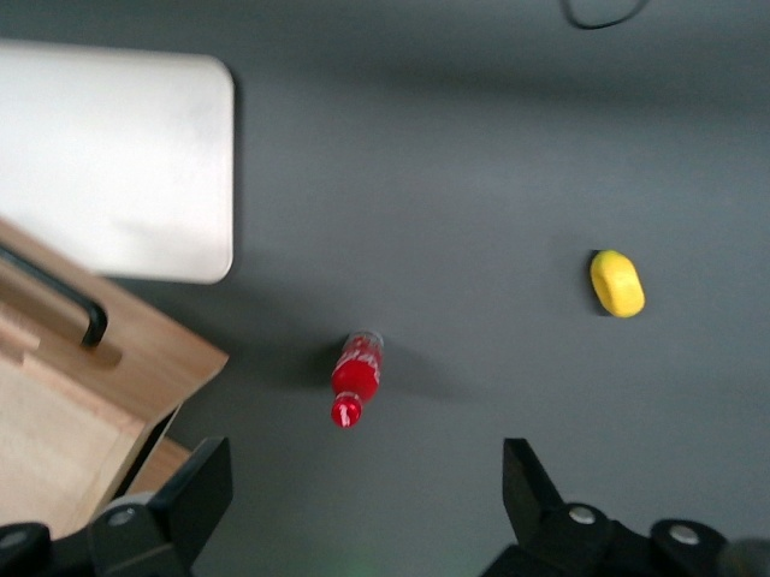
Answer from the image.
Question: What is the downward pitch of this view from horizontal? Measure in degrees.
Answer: roughly 77°

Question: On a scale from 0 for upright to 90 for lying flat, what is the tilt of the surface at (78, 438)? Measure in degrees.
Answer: roughly 81°

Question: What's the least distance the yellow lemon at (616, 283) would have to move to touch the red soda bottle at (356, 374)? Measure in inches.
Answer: roughly 10.6 in

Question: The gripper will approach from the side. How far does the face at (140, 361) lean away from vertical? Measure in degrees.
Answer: roughly 2°

